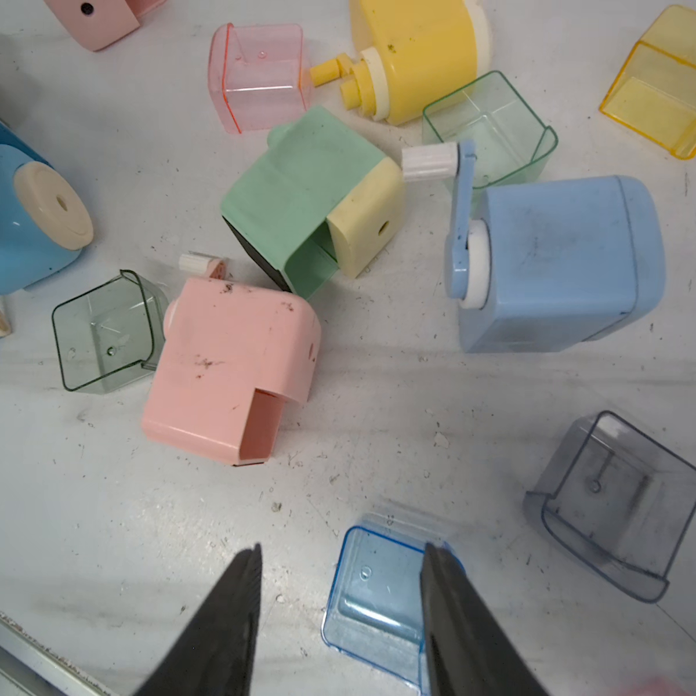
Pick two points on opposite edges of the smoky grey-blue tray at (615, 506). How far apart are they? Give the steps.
Actual span ≈ 6.5 cm
Edges: (582, 563), (661, 445)
Apparent span = √((661 − 582)² + (563 − 445)²) = 142 px
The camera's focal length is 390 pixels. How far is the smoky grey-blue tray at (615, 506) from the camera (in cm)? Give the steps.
Distance = focal length × actual span / apparent span = 390 × 6.5 / 142 = 17.9 cm
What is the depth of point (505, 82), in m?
0.221
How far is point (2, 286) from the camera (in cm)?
23.4
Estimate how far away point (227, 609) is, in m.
0.073
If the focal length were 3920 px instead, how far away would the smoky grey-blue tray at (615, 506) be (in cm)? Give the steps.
Distance = focal length × actual span / apparent span = 3920 × 6.5 / 142 = 179.4 cm
